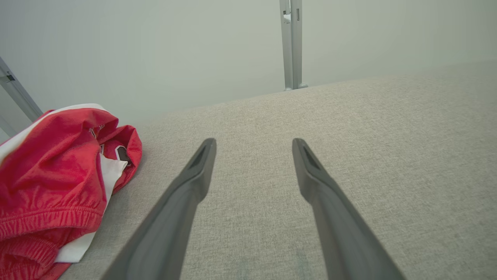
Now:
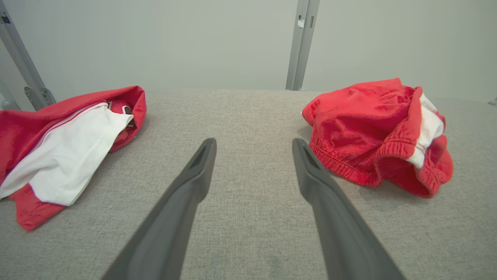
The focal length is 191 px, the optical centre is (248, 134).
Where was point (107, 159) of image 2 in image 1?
[108, 202]
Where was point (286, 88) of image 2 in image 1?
[286, 87]
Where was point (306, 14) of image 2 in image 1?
[290, 8]
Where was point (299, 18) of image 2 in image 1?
[284, 13]
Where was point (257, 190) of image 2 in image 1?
[258, 214]
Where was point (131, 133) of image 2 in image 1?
[129, 172]
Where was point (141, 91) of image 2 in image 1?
[132, 129]
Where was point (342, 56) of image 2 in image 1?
[337, 42]
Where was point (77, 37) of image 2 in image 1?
[77, 81]
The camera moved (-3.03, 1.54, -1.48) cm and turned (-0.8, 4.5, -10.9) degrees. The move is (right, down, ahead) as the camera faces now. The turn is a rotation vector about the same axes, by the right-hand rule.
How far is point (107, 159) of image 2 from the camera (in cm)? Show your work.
Same point in image 1: (108, 202)
Lens distortion: small
With the camera's turn undone = (108, 202) rotated by (0.8, -4.5, 10.9) degrees = (73, 173)
Shift in x = 73 - 107 = -34 px
Pixels from centre = 73 - 248 = -175 px
Depth = (focal length * move right - pixels from centre * move ahead) / shift = (191 * (-3.03) - (-175) * (-1.48)) / (-34) = (-578.73 - 259) / (-34) = -837.73 / (-34) = 24.6 cm
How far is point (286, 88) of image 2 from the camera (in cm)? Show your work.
Same point in image 1: (286, 87)
Lens distortion: small
With the camera's turn undone = (286, 87) rotated by (0.8, -4.5, 10.9) degrees = (279, 91)
Shift in x = 279 - 286 = -7 px, too small to triangulate
Depth by eye ≈ 77.1 cm
